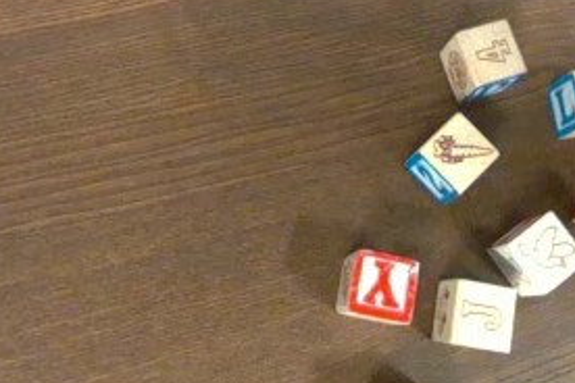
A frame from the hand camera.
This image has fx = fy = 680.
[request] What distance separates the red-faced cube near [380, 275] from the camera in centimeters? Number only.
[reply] 31.5
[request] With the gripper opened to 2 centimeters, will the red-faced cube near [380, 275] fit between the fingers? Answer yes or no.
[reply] No
